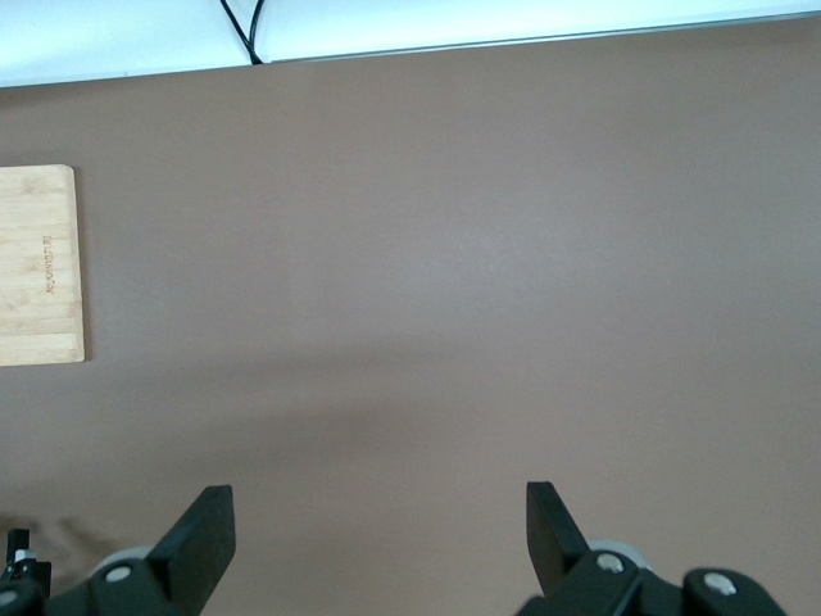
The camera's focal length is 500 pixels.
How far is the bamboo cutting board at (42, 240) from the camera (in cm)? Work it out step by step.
Actual span ~ 24.1 cm
Edge pixels: (42, 166), (42, 363)
Span in the image = 363 - 166 = 197 px
Distance = focal length * actual span / span in the image = 500 * 24.1 / 197 = 61.2 cm
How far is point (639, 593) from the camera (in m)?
0.097
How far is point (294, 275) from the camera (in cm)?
60.8
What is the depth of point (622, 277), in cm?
60.3
